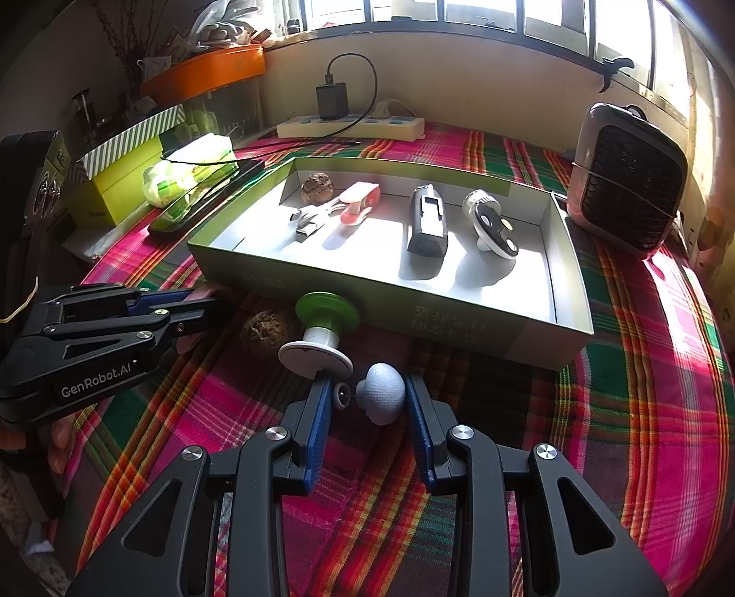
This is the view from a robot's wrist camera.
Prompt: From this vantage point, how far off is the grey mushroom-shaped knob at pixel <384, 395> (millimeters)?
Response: about 104 mm

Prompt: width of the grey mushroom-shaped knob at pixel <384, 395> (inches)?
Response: about 0.8 in

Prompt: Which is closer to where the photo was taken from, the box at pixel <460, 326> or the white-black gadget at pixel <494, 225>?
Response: the box

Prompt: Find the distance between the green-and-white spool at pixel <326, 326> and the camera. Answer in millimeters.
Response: about 127 mm

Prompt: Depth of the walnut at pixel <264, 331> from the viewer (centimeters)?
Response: about 13.0 cm

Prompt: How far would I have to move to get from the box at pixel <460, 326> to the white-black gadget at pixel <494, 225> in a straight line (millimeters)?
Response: about 90 mm

